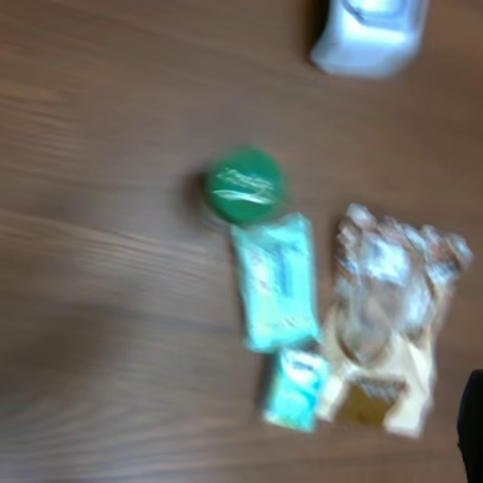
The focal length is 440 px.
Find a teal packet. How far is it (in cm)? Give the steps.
Location: (274, 243)
Edges: (270, 224), (286, 347)
Size in pixels = sqrt((286 - 270)**2 + (347 - 224)**2) = 124 px
Actual size ~ 12.5 cm
Distance from the camera = focal length * actual size / size in pixels = 440 * 12.5 / 124 = 44.4 cm
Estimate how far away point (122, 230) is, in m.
0.42
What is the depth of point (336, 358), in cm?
45.0
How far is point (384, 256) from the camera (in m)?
0.45
